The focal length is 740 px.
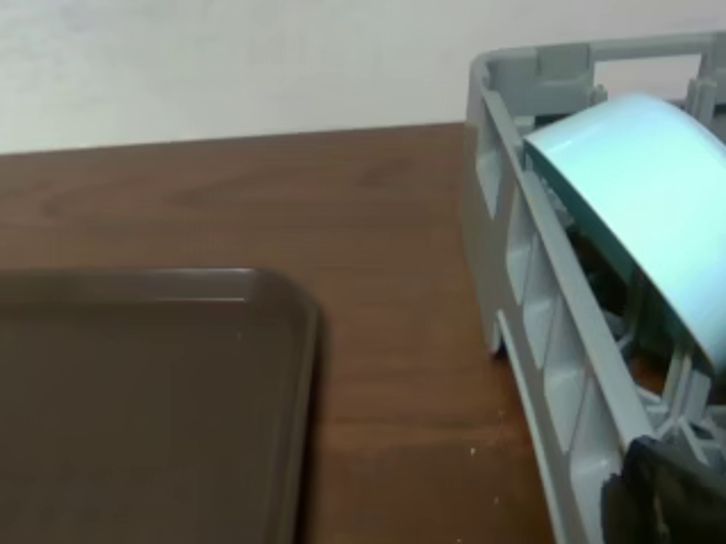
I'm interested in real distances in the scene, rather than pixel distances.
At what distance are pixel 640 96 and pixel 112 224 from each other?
0.34m

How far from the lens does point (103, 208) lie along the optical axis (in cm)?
51.7

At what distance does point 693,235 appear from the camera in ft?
0.93

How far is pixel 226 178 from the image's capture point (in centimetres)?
54.7

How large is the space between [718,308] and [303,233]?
25.4cm

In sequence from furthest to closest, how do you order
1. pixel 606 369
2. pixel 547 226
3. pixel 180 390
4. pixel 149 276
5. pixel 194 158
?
pixel 194 158 > pixel 149 276 > pixel 180 390 > pixel 547 226 > pixel 606 369

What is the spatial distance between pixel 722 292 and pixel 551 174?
0.07m

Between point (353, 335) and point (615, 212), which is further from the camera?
point (353, 335)

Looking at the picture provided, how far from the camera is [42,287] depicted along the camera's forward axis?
42.2 centimetres

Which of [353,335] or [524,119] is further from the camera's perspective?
[524,119]

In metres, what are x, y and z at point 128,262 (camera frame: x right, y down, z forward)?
(-0.149, -0.006, 0.454)

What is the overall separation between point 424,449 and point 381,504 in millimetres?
34

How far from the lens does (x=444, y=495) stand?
0.30 metres

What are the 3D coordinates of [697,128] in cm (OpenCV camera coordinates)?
(12.5, -5.5, 30.3)

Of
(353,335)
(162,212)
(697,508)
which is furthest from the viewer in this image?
(162,212)

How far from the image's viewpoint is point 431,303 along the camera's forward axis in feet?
1.35

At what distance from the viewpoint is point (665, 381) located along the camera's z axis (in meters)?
0.35

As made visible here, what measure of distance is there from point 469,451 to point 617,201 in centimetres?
11.7

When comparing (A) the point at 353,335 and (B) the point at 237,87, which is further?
(B) the point at 237,87

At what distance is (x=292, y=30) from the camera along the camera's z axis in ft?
1.84

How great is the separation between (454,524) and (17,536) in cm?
17.2

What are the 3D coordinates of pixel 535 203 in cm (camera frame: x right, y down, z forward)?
(6.4, -2.6, 29.4)

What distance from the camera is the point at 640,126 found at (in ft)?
1.00
